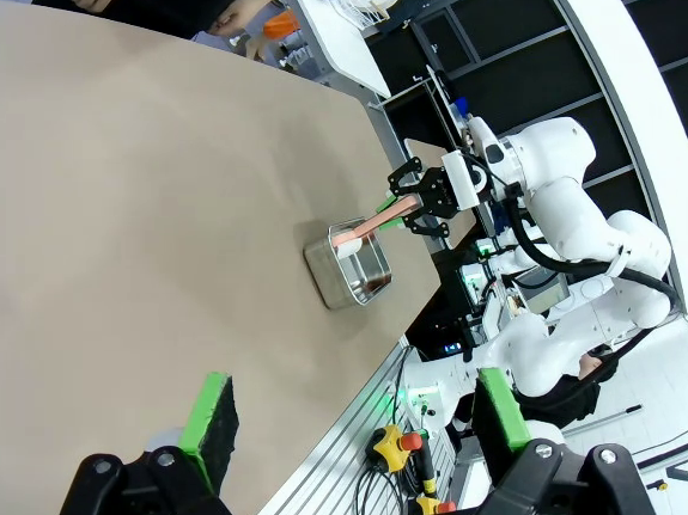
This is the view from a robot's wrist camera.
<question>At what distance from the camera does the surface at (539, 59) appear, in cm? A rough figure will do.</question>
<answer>Looks like 350 cm.</answer>
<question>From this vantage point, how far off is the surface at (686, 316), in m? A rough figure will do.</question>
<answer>About 3.43 m.</answer>
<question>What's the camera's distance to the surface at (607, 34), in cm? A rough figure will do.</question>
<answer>313 cm from the camera.</answer>
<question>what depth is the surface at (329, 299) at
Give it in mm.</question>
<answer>I'd say 635 mm.</answer>
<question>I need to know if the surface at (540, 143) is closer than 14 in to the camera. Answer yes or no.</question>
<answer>no</answer>
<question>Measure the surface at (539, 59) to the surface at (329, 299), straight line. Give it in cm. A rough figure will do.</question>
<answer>I get 392 cm.</answer>
